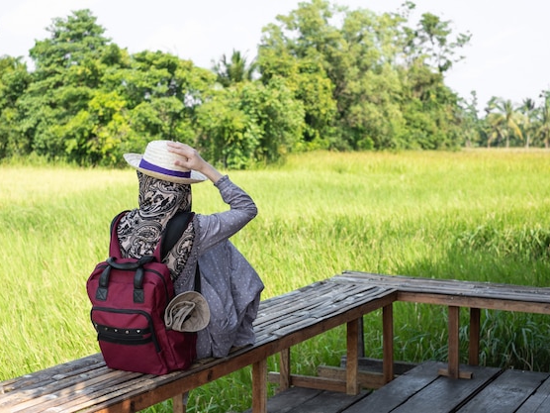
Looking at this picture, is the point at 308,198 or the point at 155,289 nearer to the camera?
the point at 155,289

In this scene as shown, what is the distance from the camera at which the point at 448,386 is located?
4.45 m

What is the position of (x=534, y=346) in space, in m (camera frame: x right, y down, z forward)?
(1.52, 0.82, 5.42)

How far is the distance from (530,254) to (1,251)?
465 cm

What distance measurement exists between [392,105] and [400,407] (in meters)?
28.5

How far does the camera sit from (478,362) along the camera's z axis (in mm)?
4932

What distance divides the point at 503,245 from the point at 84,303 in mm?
3940

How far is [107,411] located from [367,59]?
100ft

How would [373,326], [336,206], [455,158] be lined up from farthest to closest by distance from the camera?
[455,158] > [336,206] > [373,326]

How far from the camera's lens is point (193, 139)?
23.5 metres

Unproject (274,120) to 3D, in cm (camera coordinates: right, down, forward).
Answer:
(-1, -221, 2366)

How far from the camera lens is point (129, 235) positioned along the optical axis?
3001 millimetres

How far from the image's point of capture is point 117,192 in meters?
13.9

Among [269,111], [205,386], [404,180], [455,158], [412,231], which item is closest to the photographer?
[205,386]

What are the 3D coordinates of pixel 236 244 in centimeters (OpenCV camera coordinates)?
(-36, 35, 870)

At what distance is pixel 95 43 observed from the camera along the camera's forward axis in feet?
86.1

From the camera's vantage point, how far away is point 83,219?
10605 mm

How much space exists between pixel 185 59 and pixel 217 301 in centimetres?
2150

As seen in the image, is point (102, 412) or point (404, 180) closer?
point (102, 412)

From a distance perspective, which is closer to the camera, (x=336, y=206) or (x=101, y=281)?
(x=101, y=281)

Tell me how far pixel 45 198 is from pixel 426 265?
24.0 feet

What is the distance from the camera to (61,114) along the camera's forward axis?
24988 mm

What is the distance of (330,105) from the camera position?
29.8 m
